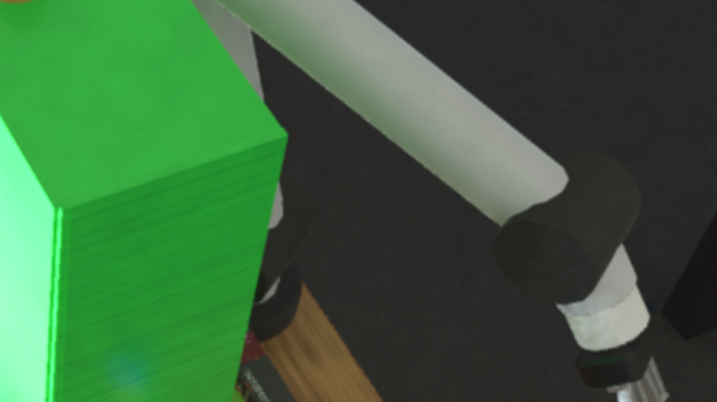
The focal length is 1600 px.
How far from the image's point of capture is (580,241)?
4.398ft

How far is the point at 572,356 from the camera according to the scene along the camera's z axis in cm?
262.0

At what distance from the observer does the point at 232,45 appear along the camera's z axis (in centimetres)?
139.6

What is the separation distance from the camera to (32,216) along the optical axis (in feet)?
3.262

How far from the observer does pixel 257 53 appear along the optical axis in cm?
294.0

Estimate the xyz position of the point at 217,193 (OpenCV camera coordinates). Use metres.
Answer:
(-0.090, -0.005, 1.028)

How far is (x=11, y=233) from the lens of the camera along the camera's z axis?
1050 millimetres

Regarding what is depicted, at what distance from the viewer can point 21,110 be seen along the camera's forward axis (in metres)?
0.996

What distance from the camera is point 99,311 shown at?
1.057 metres

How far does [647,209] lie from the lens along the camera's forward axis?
2.857 metres
